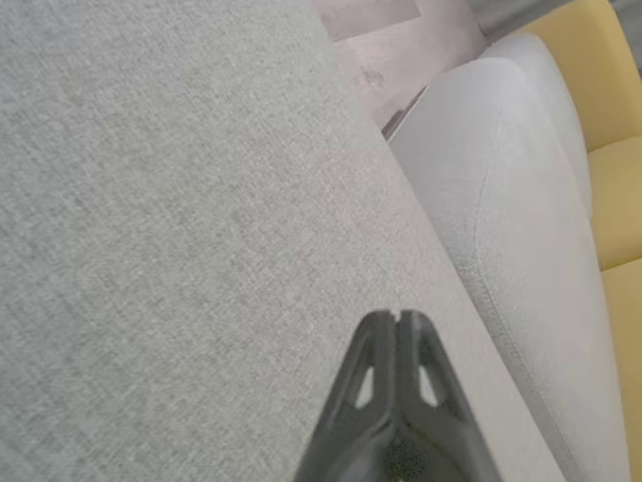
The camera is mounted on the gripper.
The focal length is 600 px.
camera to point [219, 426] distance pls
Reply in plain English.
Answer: I'd estimate 0.166 m.
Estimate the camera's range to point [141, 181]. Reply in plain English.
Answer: About 0.179 m.
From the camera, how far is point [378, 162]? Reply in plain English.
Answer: I'd say 0.349 m.
